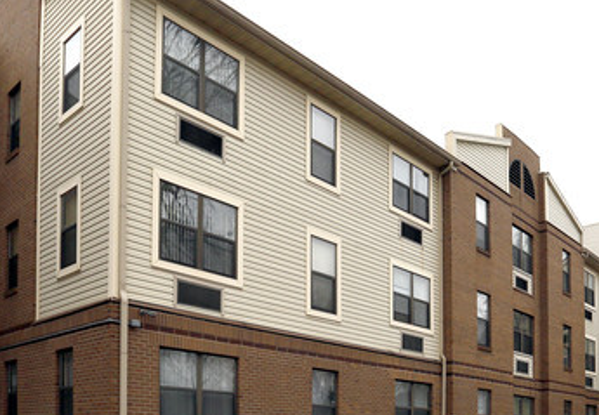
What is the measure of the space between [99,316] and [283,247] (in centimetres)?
495

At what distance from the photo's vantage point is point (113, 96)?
1517 cm

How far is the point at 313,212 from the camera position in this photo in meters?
19.7

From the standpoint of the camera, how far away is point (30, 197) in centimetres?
1776

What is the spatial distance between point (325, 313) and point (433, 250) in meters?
6.00

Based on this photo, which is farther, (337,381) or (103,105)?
(337,381)

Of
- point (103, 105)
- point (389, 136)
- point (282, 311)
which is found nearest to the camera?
point (103, 105)

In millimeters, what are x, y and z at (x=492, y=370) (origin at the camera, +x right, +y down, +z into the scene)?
(5923, 5019, 26590)

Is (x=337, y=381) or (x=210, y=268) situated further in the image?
(x=337, y=381)

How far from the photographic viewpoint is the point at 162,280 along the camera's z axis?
50.5 feet

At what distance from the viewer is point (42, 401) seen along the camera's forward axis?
53.3 feet

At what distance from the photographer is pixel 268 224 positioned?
18.2m

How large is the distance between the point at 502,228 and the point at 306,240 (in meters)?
10.9

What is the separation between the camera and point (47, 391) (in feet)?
53.0

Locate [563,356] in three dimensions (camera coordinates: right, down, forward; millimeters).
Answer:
(10037, 5683, 32723)

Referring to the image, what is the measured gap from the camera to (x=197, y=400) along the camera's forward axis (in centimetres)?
1587

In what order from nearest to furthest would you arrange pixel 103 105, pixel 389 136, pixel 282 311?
pixel 103 105, pixel 282 311, pixel 389 136

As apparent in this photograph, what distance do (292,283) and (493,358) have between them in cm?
1069

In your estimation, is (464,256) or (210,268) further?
(464,256)

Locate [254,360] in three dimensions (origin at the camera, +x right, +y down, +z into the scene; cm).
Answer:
(-87, 298, 1722)

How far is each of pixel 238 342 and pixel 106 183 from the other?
4.08m

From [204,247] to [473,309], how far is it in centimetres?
1157

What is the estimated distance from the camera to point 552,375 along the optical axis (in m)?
31.4
